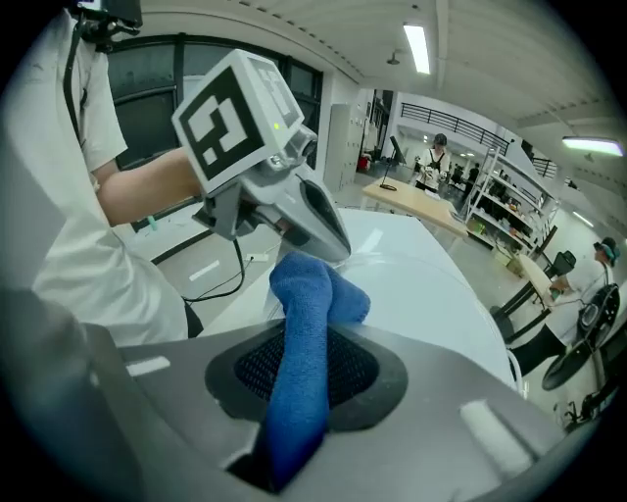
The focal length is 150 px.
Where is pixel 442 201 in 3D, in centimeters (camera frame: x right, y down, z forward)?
(148.0, -51.0, 132.3)

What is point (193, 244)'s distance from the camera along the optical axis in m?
1.608

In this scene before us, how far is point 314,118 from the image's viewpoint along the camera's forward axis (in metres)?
2.502

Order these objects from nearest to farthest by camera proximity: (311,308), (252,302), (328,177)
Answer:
1. (311,308)
2. (252,302)
3. (328,177)

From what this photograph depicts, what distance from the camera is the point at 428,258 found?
8.43 inches

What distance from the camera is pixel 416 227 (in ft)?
0.909

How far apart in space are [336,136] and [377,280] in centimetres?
323.1

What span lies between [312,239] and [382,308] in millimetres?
106

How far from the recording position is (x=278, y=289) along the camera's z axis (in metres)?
0.100

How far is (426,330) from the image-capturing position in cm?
12.5

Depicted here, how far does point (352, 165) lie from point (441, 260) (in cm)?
351.4

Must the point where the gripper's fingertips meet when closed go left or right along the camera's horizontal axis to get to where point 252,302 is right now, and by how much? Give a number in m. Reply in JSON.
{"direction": "left", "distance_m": 0.171}

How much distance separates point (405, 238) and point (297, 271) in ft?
0.777

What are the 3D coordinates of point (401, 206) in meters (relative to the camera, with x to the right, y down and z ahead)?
(0.745, -0.335, 1.110)

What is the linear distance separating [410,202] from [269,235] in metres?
1.598

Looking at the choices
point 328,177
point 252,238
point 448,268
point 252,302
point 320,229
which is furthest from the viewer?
point 328,177

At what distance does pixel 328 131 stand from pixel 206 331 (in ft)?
11.260

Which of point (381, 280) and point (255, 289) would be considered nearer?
point (381, 280)

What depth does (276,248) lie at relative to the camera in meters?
1.664

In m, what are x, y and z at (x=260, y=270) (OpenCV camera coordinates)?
(-0.533, 0.243, 1.430)

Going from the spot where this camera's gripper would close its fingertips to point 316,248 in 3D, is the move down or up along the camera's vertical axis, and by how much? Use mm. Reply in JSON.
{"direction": "up", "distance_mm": 51}

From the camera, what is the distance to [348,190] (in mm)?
3187

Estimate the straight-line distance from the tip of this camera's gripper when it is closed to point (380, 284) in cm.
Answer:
10.1

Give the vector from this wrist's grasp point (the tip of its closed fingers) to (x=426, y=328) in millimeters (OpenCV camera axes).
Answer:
(133, 38, 19)

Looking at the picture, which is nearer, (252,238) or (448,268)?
(448,268)

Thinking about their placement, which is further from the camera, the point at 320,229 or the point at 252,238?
the point at 252,238

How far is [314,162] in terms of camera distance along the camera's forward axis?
3089mm
